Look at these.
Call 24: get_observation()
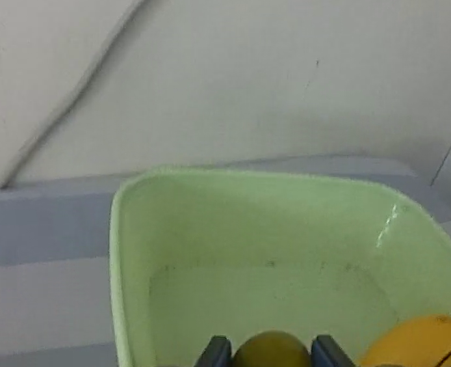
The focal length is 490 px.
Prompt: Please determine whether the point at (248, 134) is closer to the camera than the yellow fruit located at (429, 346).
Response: nope

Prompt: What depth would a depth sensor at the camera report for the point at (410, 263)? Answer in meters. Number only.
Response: 0.251

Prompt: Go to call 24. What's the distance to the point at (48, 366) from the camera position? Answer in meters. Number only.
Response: 0.189

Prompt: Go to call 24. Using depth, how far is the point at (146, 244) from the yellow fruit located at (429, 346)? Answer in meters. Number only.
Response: 0.135

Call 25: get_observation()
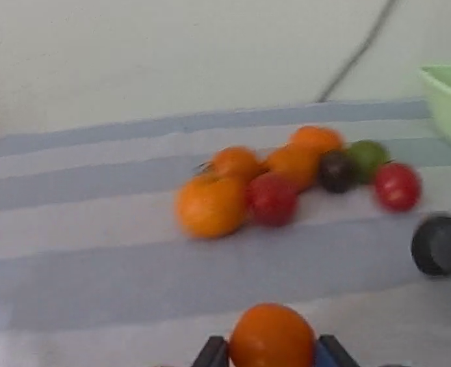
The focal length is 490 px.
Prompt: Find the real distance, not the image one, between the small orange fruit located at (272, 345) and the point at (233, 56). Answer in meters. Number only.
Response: 0.375

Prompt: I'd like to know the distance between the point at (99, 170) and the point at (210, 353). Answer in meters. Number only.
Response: 0.246

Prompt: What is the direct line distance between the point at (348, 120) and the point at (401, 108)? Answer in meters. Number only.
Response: 0.083

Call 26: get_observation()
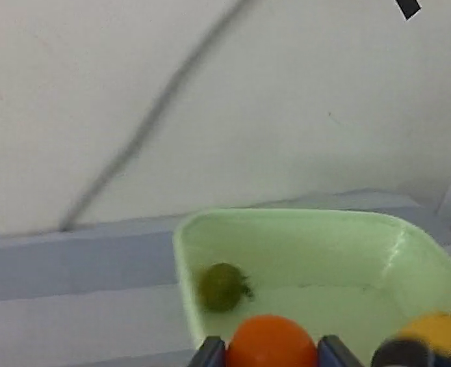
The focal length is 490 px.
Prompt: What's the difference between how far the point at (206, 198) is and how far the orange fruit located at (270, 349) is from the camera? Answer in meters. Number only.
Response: 0.258

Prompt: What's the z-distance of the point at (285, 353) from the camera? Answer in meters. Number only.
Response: 0.132

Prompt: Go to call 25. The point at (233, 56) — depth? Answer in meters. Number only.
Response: 0.471

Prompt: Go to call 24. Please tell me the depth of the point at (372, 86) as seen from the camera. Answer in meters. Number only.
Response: 0.371

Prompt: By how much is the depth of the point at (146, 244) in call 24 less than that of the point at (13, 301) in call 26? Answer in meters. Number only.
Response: 0.039

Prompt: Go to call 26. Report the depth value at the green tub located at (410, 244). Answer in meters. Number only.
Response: 0.306

